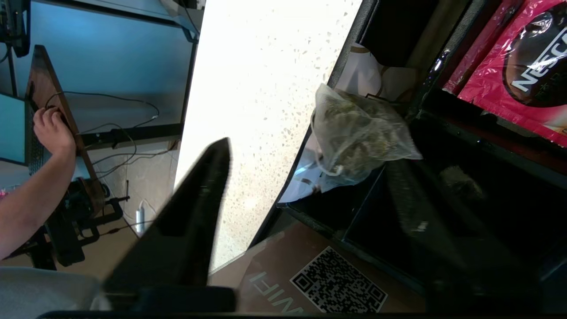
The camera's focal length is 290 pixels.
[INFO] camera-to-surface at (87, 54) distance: 52.1 in
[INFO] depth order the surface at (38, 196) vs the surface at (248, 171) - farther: the surface at (38, 196)
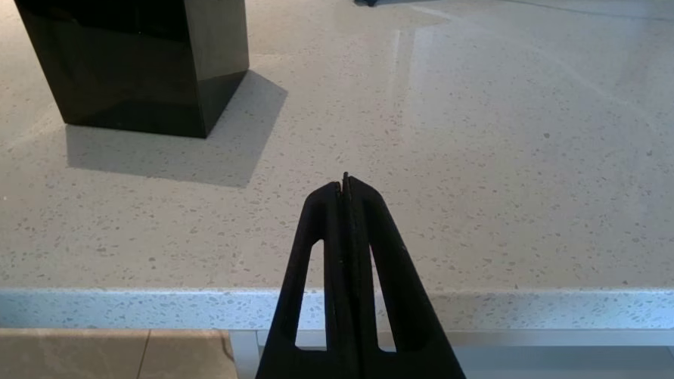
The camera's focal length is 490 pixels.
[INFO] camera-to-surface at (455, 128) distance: 16.6 in
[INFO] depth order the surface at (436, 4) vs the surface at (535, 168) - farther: the surface at (436, 4)
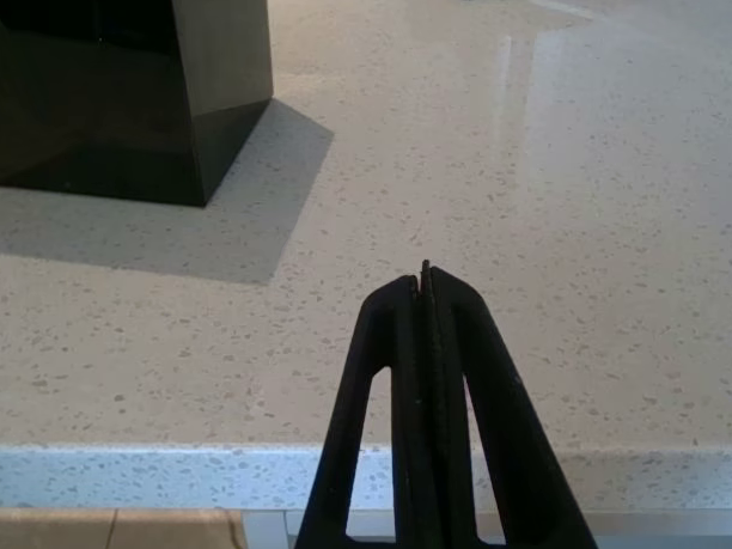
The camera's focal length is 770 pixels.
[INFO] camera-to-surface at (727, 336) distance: 13.0 in
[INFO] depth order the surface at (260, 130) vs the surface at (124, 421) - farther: the surface at (260, 130)
